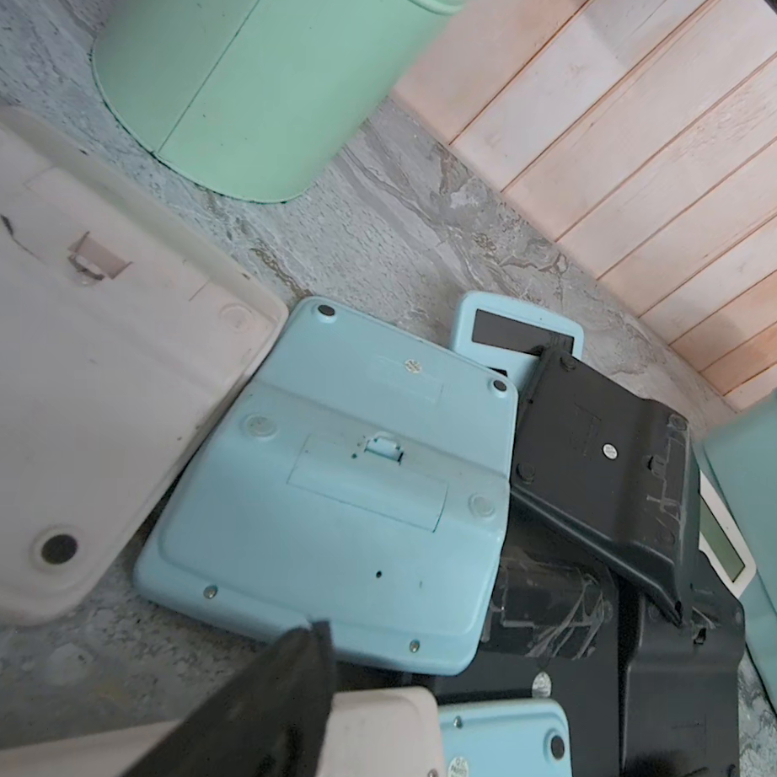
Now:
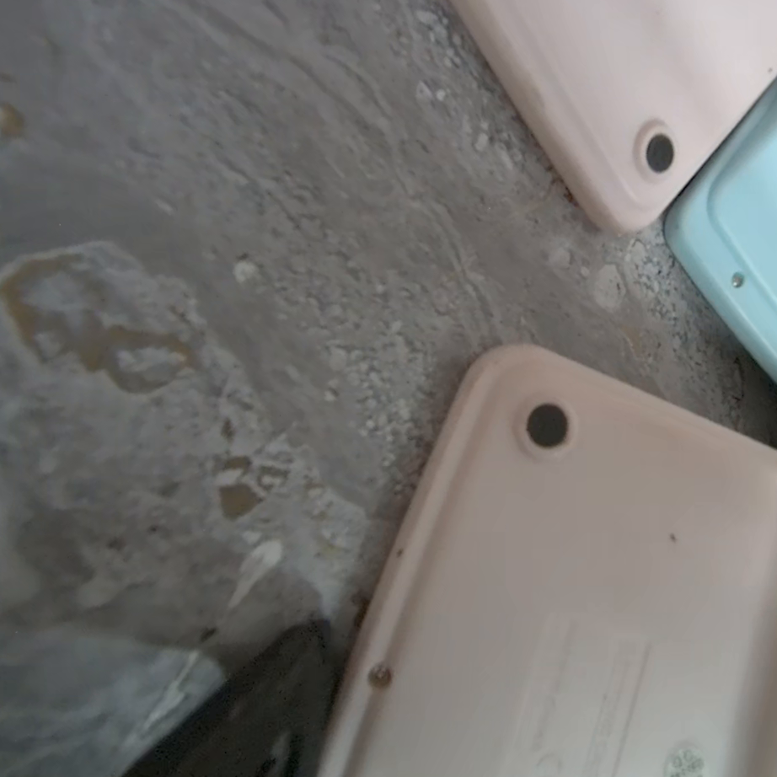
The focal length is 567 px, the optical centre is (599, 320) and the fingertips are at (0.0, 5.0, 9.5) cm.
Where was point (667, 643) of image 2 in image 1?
out of view
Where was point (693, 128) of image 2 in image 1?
[100, 513]
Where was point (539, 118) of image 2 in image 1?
out of view
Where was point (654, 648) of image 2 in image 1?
out of view
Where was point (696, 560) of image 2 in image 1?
out of view
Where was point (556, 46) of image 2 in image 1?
out of view
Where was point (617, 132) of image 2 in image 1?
[4, 555]
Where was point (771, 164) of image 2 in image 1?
[199, 498]
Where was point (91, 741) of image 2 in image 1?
out of view
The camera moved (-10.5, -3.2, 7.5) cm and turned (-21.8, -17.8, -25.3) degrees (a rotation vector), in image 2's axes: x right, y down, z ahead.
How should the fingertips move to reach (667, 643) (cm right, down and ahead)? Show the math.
Same point in image 1: out of view, so can't triangulate
Depth ≈ 11.0 cm
Right of the camera ≈ 1.3 cm
Down from the camera ≈ 5.9 cm
From the fingertips = (right, down, depth) - fingertips = (1.3, 5.9, 11.0) - (0.0, 5.0, 9.5) = (1.3, 0.9, 1.5) cm
If I closed now, would that point be between the fingertips? maybe
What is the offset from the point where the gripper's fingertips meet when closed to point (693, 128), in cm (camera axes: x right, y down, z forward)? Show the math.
Same point in image 1: (100, 513)
Lens distortion: small
With the camera's turn undone = (100, 513) rotated by (21.8, 17.8, 25.3) degrees = (361, 126)
Shift in x = 361 - 693 = -332 px
Pixels from centre = 361 - 599 = -238 px
Depth = (focal length × move right - pixels from centre × move ahead) / shift = (567 × (-10.5) - (-238) × 7.5) / (-332) = (-5953.5 - (-1785)) / (-332) = -4168.5 / (-332) = 12.6 cm
Right of the camera ≈ 2.1 cm
Down from the camera ≈ -4.0 cm
From the fingertips = (right, down, depth) - fingertips = (2.1, -4.0, 12.6) - (0.0, 5.0, 9.5) = (2.1, -9.0, 3.1) cm
If I closed now, would that point be between the fingertips? no
